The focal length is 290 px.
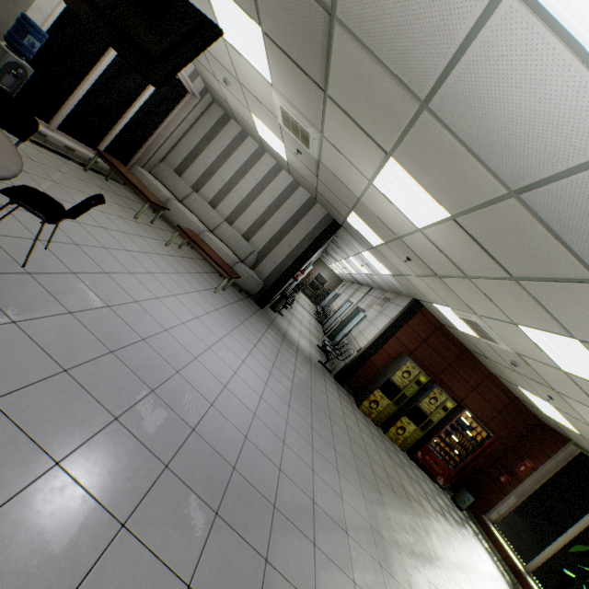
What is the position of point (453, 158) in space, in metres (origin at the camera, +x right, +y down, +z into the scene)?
(1.38, -1.18, 2.56)

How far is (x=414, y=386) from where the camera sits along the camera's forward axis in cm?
779

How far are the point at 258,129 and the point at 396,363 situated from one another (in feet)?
22.7

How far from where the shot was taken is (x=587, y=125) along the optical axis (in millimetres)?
1555

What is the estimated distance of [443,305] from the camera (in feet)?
21.9

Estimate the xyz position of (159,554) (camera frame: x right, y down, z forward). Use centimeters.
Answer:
(-76, 146, 166)

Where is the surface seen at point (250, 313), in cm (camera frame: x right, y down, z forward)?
(-108, 46, 725)

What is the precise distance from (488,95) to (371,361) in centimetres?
750

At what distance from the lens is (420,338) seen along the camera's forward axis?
27.7 feet

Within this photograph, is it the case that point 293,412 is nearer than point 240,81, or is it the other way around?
point 293,412

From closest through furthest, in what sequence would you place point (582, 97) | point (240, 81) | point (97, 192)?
point (582, 97), point (240, 81), point (97, 192)

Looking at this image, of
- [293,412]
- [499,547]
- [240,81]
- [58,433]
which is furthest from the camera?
[499,547]

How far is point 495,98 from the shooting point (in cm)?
182

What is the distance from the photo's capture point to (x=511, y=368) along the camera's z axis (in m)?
6.49

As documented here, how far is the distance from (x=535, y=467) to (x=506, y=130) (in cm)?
934

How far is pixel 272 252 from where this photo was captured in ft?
27.8

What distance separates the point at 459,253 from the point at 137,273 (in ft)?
14.7

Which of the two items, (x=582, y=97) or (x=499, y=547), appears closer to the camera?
(x=582, y=97)

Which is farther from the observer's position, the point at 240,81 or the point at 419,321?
the point at 419,321

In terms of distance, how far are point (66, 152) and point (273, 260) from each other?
512 cm

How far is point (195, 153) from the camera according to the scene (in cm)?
835

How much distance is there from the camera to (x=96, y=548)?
1467mm

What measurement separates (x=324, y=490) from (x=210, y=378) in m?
1.89
